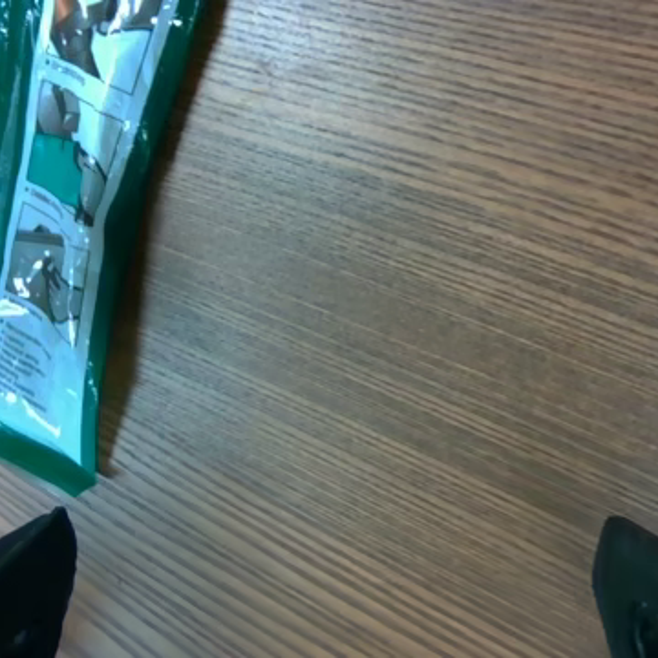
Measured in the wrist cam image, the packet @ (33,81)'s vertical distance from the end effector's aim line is 0.064 m up.
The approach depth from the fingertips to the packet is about 0.160 m.
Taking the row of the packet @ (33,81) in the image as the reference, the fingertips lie below it.
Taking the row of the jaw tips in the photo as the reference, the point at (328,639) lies below it.
